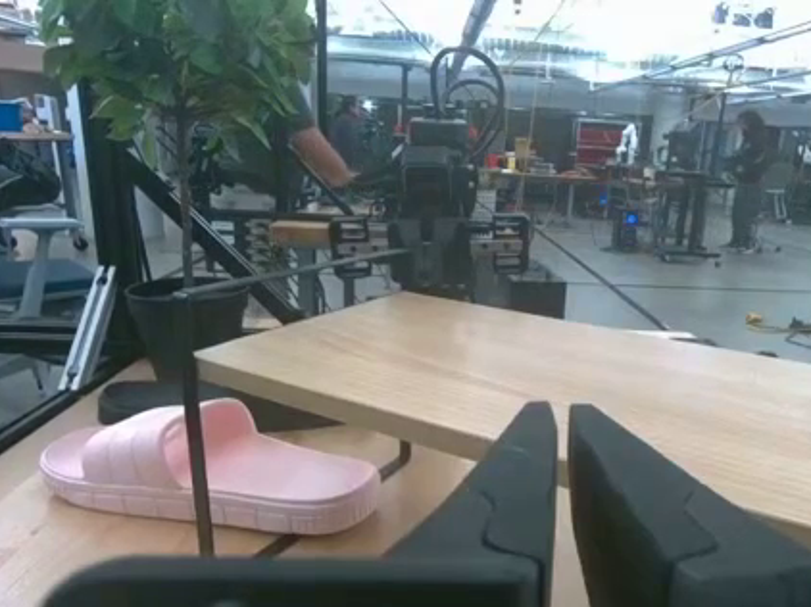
For alignment with the pink slide at pixel <289, 488>, how much vertical motion in the tool frame does the gripper need, in meters? Use signs: + is up.
-0.185
tcp to the pink slide at pixel <289, 488> along the approach axis, how far
Answer in meters.
0.271
from the fingertips, is the pink strap at pixel <139, 450> under 0.9 metres away
Yes or no?
Yes
What lateral offset separates the pink slide at pixel <289, 488> from the gripper's fingertips, in meters? Positive means right.
-0.154
